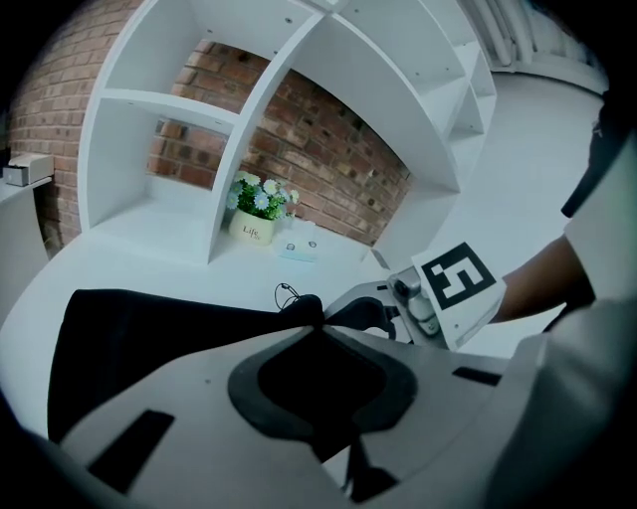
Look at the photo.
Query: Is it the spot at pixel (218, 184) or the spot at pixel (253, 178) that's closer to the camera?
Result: spot at pixel (218, 184)
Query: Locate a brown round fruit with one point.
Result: Not found
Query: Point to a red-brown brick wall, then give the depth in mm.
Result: (319, 130), 443 mm
